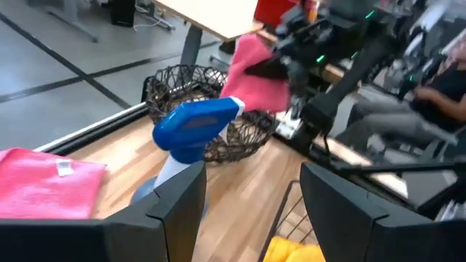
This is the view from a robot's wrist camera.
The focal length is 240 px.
The blue trigger at pixel column 191, row 126 sits 4.5 inches from the gripper's fingertips.
